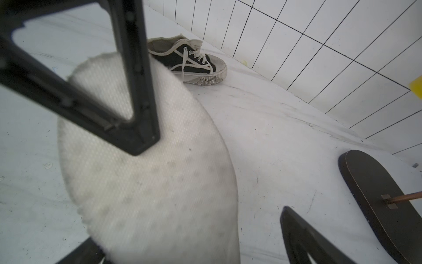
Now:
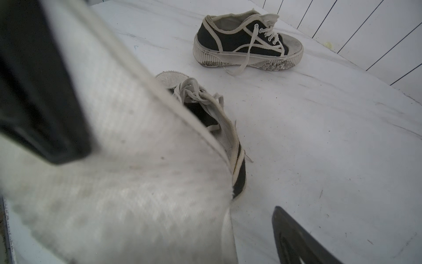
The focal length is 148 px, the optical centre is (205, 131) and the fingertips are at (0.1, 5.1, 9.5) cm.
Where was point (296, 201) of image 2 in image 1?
[241, 192]
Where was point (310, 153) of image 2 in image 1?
[245, 150]
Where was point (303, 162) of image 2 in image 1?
[241, 159]
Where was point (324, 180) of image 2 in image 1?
[257, 169]
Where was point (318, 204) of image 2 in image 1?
[257, 190]
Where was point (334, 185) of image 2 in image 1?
[265, 171]
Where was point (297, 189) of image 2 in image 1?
[240, 182]
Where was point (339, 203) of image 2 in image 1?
[270, 184]
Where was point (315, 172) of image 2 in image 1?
[251, 164]
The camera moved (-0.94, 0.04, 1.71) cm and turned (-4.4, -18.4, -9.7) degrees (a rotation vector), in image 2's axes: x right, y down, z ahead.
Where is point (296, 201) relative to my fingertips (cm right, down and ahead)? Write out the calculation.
Match in image 1: (241, 192)
Lens distortion: small, but non-square pixels can throw off triangulation
Depth ≈ 22.3 cm
Right of the camera ≈ 13.8 cm
Down from the camera ≈ 9.8 cm
From the fingertips = (right, down, depth) − fingertips = (13.8, 9.8, 22.3) − (0.1, 5.1, 9.5) = (13.7, 4.7, 12.8) cm
If I closed now, would that point be between the fingertips? no
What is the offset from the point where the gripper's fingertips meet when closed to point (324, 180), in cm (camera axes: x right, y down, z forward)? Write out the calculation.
Match in image 1: (257, 169)
Lens distortion: small, but non-square pixels can throw off triangulation
Depth ≈ 24.0 cm
Right of the camera ≈ 19.4 cm
Down from the camera ≈ 7.3 cm
From the fingertips = (right, down, depth) − fingertips = (19.4, 7.3, 24.0) − (0.1, 5.1, 9.5) = (19.3, 2.2, 14.5) cm
If I closed now, would that point be between the fingertips? no
